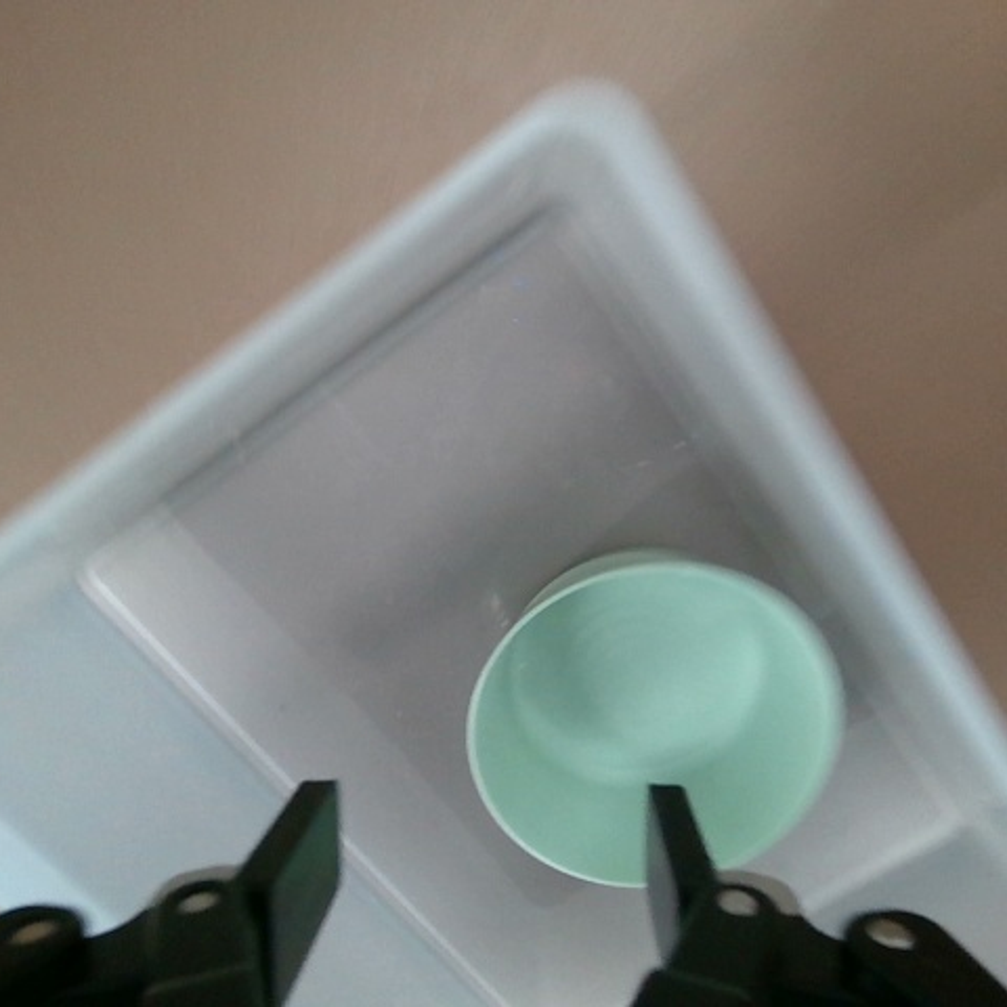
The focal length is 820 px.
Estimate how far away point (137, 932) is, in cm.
11.4
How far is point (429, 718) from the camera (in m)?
0.321
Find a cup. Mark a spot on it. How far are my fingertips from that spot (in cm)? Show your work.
Where the fingertips would meet: pixel (492, 819), depth ≈ 16.4 cm
Cup: pixel (655, 666), depth ≈ 31.2 cm
Forward = object depth - fingertip depth = 31.2 - 16.4 = 14.8 cm
Right of the fingertips ≈ 5.3 cm
Down from the fingertips ≈ -0.3 cm
Straight-line distance = sqrt(forward^2 + right^2 + down^2) = sqrt(14.8^2 + 5.3^2 + (-0.3)^2) = 15.7 cm
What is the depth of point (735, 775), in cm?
31.0
